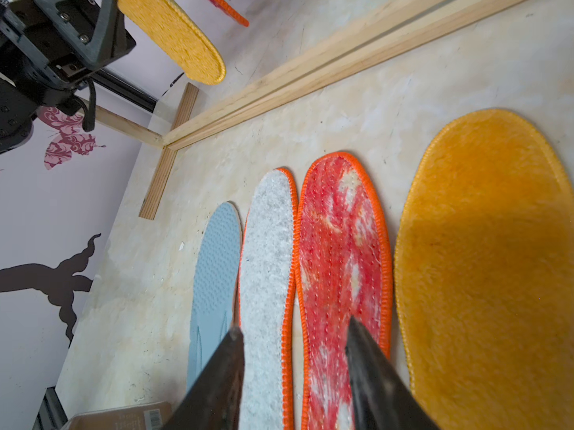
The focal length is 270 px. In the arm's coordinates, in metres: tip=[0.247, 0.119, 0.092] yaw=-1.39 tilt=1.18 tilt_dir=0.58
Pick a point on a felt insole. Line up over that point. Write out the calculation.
Felt insole: at (495, 274)
Spot straight below the gripper: (397, 349)
Offset right in the image: about 0.056 m
Offset up in the image: about 0.026 m
Image right, in the arm's axes = (cos(yaw), sin(yaw)) = (cos(-1.39), sin(-1.39)) = (0.180, -0.984)
Image up, in the arm's axes = (-sin(yaw), cos(yaw)) = (0.984, 0.180)
Move = offset right * image right + offset up * image up = 0.056 * (0.180, -0.984) + 0.026 * (0.984, 0.180) = (0.036, -0.050) m
New position = tip + move = (0.247, 0.119) + (0.036, -0.050) = (0.283, 0.069) m
Distance to move = sqrt(0.036^2 + (-0.050)^2) = 0.062 m
Lined up before moving (within 0.02 m)? 0.062 >= 0.02, so no
